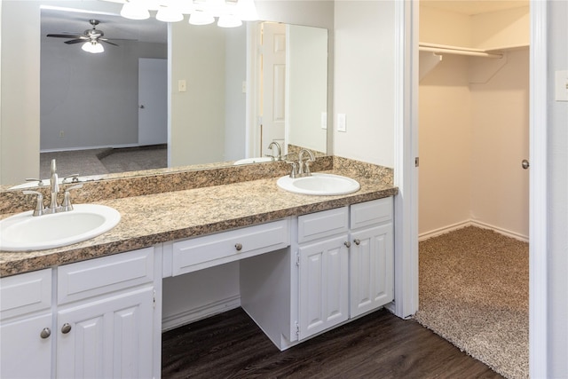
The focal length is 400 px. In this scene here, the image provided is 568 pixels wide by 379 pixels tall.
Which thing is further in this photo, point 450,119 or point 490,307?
point 450,119

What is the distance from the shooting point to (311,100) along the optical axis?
2541 mm

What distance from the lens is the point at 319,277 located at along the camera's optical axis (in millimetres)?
1928

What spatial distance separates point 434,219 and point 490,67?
1.44 metres

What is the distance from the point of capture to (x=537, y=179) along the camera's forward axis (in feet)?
4.71

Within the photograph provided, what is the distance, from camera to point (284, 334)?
6.36ft

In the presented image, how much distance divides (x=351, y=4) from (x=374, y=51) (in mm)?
370

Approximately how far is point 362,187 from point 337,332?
78 cm

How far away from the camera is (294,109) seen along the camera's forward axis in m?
2.52

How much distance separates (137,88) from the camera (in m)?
1.95

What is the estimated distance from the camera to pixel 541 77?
139 centimetres

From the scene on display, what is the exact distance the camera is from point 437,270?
2859 mm

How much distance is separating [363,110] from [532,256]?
1197mm

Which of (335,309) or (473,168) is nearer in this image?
(335,309)

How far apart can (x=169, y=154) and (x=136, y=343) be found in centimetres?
98

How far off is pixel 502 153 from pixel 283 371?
2887 millimetres

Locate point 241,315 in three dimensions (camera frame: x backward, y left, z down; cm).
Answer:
(-229, 24, 73)

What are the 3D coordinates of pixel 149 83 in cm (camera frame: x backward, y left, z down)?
(-197, 67, -53)

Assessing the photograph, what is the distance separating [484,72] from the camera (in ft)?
11.7

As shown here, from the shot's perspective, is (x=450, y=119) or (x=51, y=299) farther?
(x=450, y=119)

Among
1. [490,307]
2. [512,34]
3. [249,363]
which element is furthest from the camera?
[512,34]

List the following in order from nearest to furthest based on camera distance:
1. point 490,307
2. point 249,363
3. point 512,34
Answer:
point 249,363 < point 490,307 < point 512,34

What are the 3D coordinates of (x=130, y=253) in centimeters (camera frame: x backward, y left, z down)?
(-138, 54, 22)
